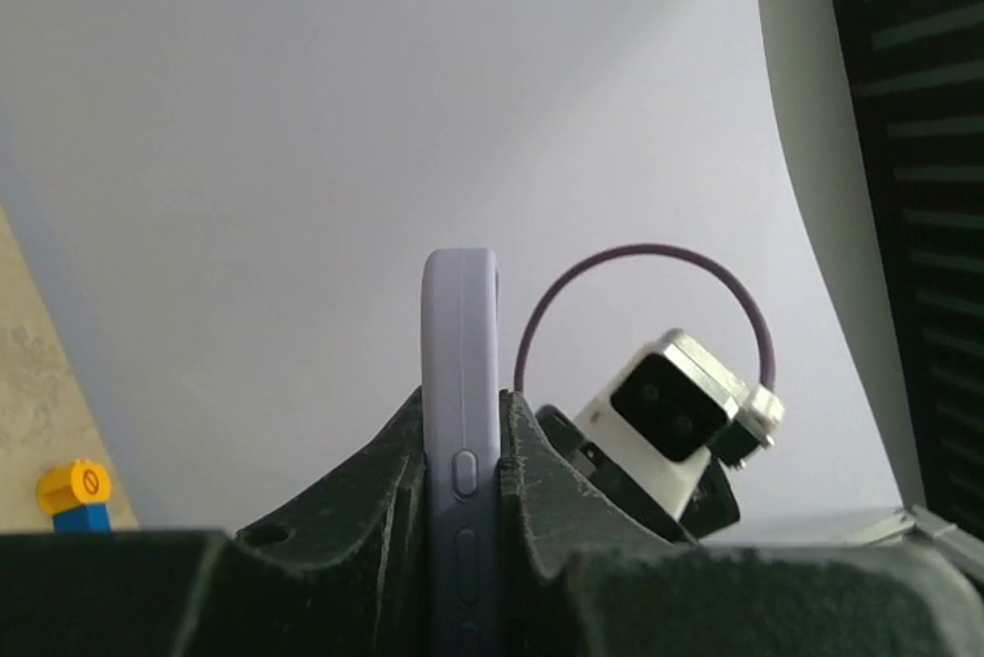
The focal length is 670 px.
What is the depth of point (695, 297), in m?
0.862
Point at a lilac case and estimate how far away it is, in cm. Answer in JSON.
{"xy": [461, 348], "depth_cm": 10.6}
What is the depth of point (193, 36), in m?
0.722
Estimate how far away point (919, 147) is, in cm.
218.3
